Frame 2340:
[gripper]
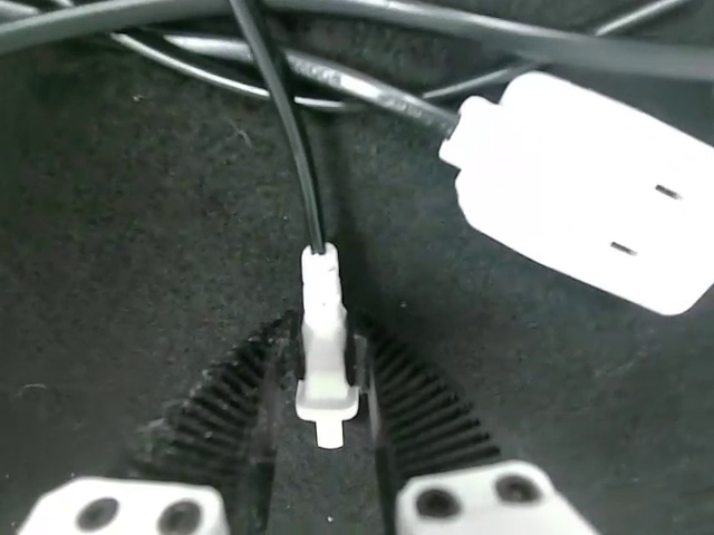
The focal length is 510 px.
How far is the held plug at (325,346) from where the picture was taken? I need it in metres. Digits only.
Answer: 0.119
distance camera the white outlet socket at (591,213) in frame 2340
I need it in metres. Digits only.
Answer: 0.093
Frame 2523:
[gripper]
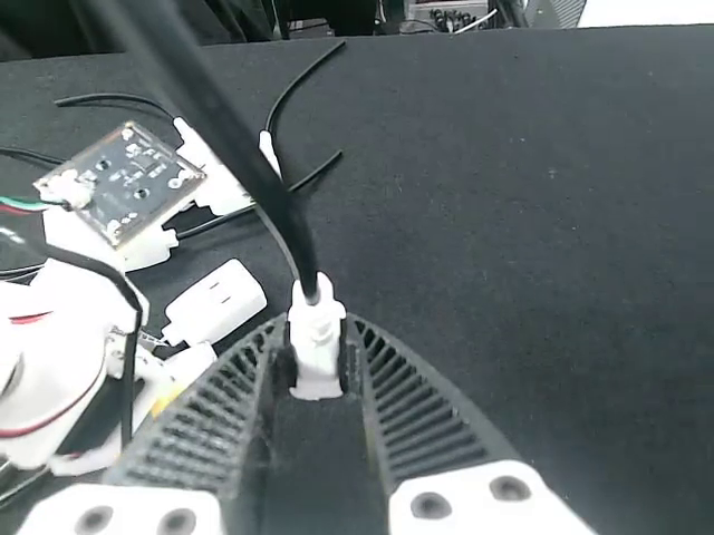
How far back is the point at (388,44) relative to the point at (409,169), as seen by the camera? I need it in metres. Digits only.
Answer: 0.070
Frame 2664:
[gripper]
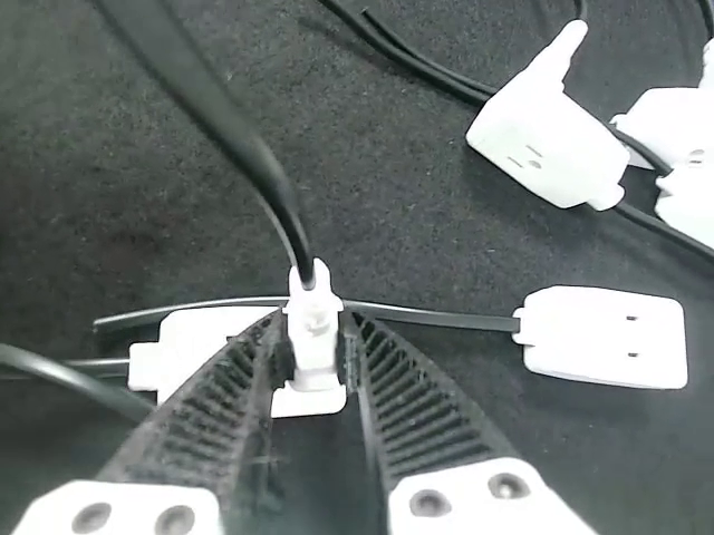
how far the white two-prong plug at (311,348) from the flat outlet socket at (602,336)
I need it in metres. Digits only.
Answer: 0.098
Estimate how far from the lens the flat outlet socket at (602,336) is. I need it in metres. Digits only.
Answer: 0.161
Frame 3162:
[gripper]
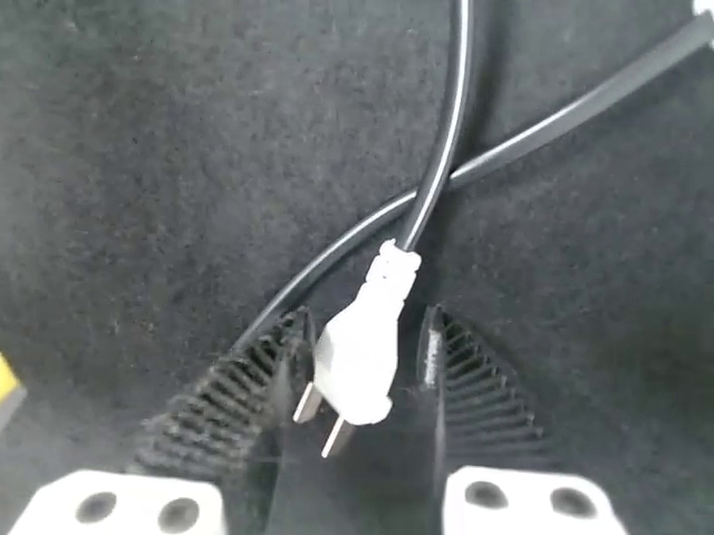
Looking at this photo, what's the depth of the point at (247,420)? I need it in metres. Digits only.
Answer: 0.093
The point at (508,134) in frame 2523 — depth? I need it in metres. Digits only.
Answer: 0.351
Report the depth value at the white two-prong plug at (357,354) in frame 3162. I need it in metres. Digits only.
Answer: 0.111
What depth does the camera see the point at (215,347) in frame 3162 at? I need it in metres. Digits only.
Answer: 0.136
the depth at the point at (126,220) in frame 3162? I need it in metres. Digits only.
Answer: 0.129
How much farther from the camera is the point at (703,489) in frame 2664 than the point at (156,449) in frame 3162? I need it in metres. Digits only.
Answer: 0.092
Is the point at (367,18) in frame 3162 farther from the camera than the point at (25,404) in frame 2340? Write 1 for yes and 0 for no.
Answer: 0
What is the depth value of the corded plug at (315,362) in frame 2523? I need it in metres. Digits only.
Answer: 0.124
